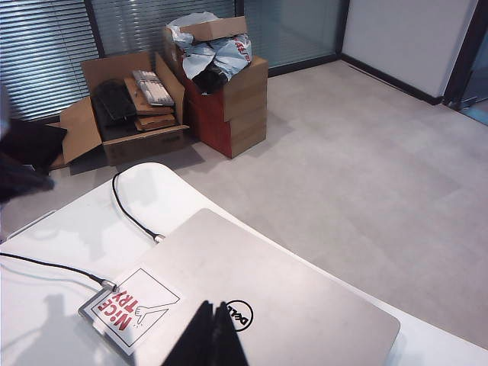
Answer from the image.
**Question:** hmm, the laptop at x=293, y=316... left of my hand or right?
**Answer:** right

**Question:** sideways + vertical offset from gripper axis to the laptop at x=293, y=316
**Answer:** right 5.9 cm / down 27.6 cm

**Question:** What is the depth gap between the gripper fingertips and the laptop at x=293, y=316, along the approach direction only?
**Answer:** approximately 21.1 cm

